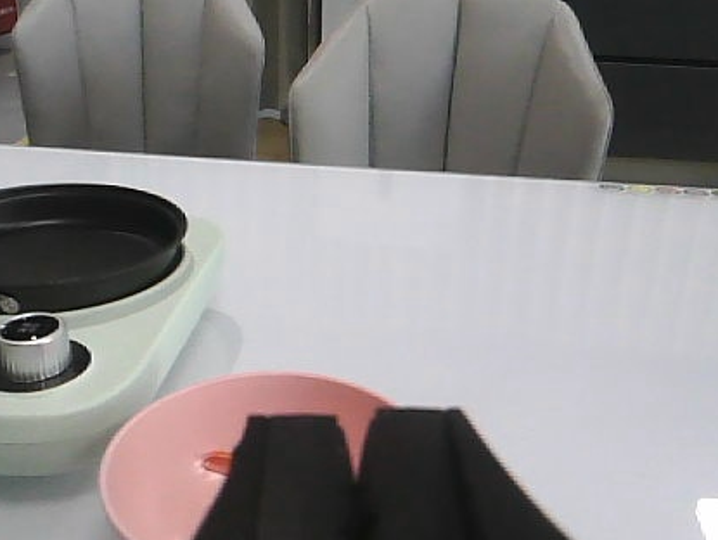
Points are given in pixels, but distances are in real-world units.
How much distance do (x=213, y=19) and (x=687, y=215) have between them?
114.4cm

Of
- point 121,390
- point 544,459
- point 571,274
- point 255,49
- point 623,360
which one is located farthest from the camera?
point 255,49

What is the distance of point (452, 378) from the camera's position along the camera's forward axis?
0.521 meters

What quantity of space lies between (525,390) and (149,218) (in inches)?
10.27

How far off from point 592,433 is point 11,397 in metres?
0.301

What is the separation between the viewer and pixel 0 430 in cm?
36.3

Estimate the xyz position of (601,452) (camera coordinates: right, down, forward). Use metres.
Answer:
(0.128, 0.096, 0.460)

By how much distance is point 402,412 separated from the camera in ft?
0.367

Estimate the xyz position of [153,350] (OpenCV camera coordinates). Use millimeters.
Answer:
(-101, 40, 418)

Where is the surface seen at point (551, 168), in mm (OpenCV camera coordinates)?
(278, -147, 1239)

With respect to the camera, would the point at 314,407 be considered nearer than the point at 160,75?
Yes

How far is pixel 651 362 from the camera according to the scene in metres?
0.552

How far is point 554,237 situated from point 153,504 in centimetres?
48.6

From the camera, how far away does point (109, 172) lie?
85.8cm

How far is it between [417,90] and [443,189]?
50.7 centimetres

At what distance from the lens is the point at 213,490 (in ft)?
1.229

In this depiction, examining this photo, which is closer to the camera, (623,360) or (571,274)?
(623,360)

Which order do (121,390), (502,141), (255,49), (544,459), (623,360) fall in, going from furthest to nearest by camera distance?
1. (255,49)
2. (502,141)
3. (623,360)
4. (544,459)
5. (121,390)

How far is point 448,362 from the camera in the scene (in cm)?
53.9

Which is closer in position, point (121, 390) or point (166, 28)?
point (121, 390)

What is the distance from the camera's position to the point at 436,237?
2.405 ft

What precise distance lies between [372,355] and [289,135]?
78.6 cm

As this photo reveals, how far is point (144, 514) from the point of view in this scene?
0.343m
